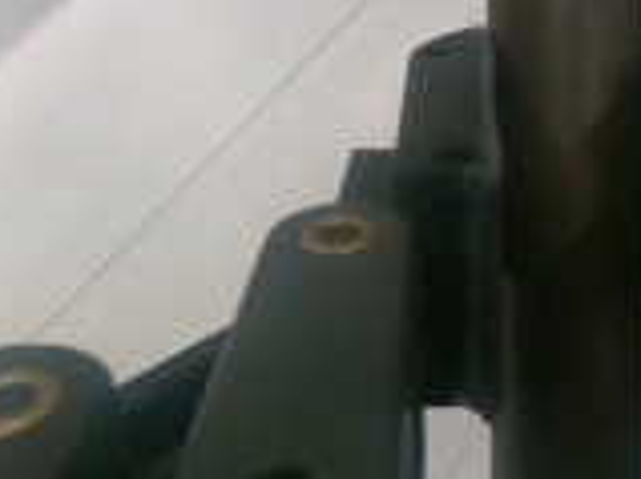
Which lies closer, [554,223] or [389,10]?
[554,223]

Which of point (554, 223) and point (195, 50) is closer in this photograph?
point (554, 223)

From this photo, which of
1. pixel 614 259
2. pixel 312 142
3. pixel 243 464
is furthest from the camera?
pixel 312 142

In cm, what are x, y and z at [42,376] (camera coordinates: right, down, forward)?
(-2.0, 1.0, 7.1)

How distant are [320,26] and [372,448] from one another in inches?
7.81

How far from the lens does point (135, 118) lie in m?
0.235

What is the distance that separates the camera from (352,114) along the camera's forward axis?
229 mm

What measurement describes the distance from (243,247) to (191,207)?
0.017 meters

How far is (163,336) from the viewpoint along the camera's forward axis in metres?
0.208

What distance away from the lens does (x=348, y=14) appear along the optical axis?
0.801ft

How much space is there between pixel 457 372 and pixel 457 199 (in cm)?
1.7

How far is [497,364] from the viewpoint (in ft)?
0.284

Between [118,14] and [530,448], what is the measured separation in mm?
190

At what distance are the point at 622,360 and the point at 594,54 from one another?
3.4 cm

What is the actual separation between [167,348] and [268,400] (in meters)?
0.147

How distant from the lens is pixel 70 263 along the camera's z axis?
0.219m

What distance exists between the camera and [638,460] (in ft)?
0.318

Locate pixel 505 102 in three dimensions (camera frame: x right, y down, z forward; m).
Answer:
(0.020, -0.015, 0.094)

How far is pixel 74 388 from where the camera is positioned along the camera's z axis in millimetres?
70

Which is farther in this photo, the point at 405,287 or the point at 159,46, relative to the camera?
the point at 159,46

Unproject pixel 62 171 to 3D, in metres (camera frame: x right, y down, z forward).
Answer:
(-0.061, -0.017, 0.230)

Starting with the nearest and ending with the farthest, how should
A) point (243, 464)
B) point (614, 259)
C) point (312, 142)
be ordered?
point (243, 464) < point (614, 259) < point (312, 142)

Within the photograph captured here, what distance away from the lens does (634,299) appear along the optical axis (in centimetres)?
9.4
